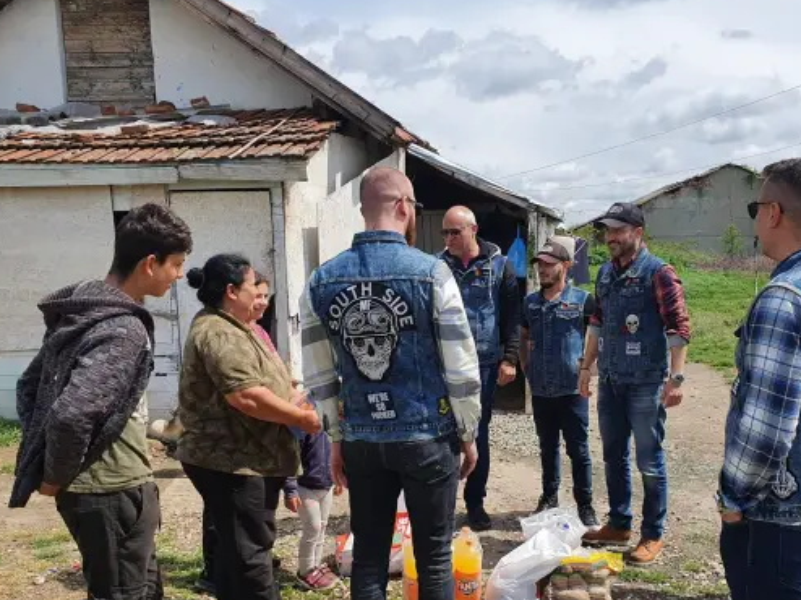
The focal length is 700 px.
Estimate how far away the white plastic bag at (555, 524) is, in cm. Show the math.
Opposite edges: (520, 519), (586, 530)
Actual size ≈ 35.4 cm
Size in pixels = √((586 − 520)² + (530 − 519)²) = 67 px
Depth = focal length × actual size / size in pixels = 700 × 35.4 / 67 = 369.9 cm
